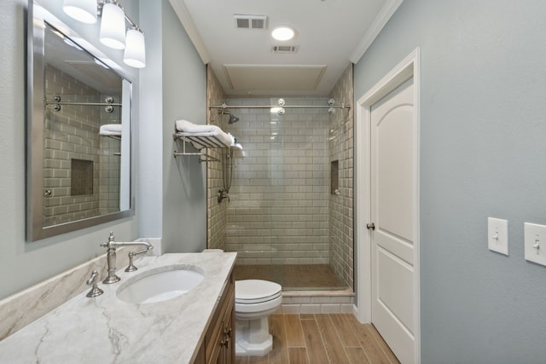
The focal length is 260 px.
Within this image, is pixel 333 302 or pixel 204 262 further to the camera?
pixel 333 302

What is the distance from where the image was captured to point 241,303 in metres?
1.86

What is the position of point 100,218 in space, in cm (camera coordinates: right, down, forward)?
(-79, 17, 117)

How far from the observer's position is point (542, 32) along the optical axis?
778 millimetres

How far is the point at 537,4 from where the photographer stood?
79 cm

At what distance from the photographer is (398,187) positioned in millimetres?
1835

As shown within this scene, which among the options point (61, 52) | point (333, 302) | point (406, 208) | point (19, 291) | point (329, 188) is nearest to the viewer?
point (19, 291)

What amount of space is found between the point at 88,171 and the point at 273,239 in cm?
242

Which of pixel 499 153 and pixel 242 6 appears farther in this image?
pixel 242 6

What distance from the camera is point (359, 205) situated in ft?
7.72

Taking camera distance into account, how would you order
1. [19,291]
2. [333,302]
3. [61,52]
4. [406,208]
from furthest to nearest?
[333,302]
[406,208]
[61,52]
[19,291]

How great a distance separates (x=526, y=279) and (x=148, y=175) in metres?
1.75

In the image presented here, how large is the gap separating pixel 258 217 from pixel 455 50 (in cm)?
257

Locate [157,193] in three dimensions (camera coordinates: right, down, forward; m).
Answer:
(-0.69, 0.07, 1.53)

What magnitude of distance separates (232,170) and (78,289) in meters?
2.35

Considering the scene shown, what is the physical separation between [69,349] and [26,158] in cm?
60

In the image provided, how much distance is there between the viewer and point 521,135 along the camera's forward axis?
33.0 inches

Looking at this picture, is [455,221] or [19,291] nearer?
[19,291]

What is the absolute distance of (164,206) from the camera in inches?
61.0

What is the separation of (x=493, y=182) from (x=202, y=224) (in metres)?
2.10

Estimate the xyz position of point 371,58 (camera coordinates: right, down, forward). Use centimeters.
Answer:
(81, -102, 211)

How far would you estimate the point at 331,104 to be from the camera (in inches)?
122

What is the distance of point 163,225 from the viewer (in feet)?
5.04
